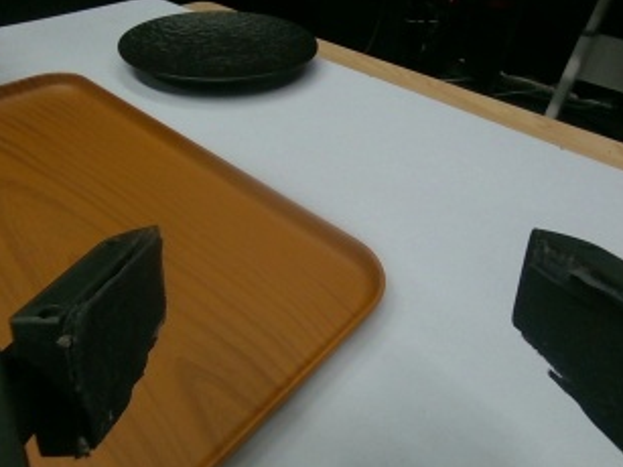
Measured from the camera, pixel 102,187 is 11.8 in away.
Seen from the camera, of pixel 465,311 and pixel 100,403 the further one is pixel 465,311.
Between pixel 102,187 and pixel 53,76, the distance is 7.1 in.
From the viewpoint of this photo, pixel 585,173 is 14.1 in away.
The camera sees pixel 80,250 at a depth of 10.1 in.
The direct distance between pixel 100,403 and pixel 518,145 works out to 15.5 in.
